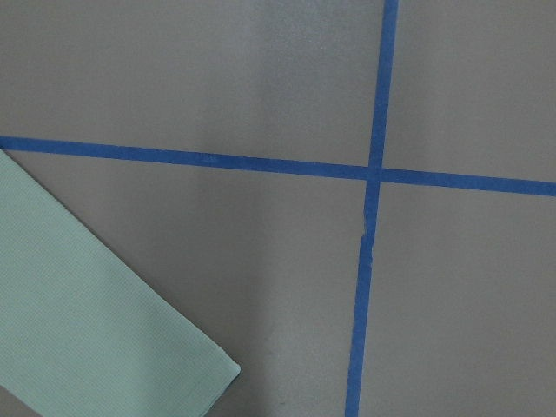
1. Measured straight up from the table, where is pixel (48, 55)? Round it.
0.00 m.
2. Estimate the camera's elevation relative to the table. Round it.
0.30 m.
